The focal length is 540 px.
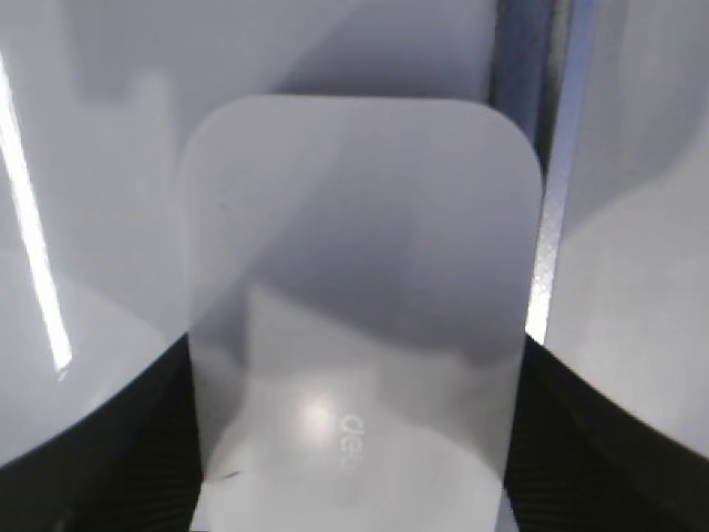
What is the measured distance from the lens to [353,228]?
3.56 inches

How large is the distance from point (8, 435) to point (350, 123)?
0.453 feet

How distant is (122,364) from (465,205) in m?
0.103

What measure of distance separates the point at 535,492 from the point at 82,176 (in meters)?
0.112

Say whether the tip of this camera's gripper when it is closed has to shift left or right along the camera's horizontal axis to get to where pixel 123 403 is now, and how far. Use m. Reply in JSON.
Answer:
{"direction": "left", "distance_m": 0.035}

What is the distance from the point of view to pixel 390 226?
0.090 metres

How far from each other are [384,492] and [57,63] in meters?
0.109

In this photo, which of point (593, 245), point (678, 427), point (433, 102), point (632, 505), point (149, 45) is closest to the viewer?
point (632, 505)

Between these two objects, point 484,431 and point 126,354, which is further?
point 126,354

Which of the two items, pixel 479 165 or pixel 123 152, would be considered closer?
pixel 479 165

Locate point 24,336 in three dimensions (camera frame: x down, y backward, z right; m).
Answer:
(0.023, -0.141, -0.085)

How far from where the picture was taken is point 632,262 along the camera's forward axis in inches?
5.24

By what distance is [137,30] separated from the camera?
0.359 feet

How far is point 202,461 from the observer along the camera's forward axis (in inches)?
4.19

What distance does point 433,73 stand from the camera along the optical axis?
11.0 centimetres

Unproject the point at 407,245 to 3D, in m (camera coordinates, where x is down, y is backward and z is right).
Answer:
(0.000, -0.091, 0.008)

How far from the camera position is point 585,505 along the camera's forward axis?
7.5 centimetres

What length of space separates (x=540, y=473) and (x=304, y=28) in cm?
9.2

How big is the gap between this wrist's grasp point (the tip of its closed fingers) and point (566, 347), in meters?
0.061

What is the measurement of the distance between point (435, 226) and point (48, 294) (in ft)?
0.332

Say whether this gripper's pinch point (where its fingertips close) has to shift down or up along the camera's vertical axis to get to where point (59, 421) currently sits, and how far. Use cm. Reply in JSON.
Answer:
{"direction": "down", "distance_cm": 2.3}

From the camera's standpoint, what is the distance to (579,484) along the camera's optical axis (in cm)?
7.6

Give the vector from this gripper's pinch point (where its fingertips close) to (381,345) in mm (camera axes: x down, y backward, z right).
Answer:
(-8, 25, 6)

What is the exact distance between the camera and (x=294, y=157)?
0.088 m

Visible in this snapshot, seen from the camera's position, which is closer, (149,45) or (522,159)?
(522,159)

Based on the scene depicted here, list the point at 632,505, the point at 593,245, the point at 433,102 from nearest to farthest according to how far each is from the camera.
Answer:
the point at 632,505 < the point at 433,102 < the point at 593,245

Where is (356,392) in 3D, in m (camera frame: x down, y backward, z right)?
(0.027, -0.099, 0.000)
